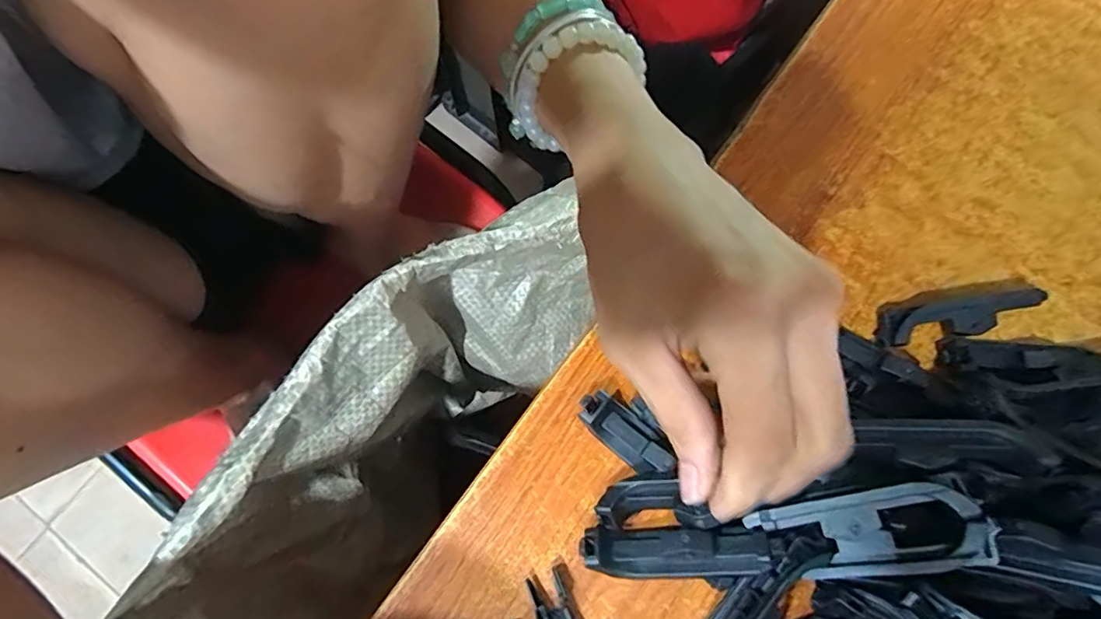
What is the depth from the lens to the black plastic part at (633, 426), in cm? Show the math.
Opposite edges: (592, 393), (671, 472)
Physical span parallel to the image plane ≈ 4.8 cm
Span in pixels = √((671 − 592)² + (472 − 393)²) = 112 px
Focal length ≈ 560 px
Distance = focal length × physical span ÷ span in pixels = 560 × 4.8 ÷ 112 = 24.0 cm
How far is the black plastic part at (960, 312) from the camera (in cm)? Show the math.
Opposite edges: (877, 322), (1047, 298)
Physical span parallel to the image plane ≈ 7.9 cm
Span in pixels = √((1047 − 877)² + (322 − 298)²) = 172 px
Distance = focal length × physical span ÷ span in pixels = 560 × 7.9 ÷ 172 = 25.7 cm
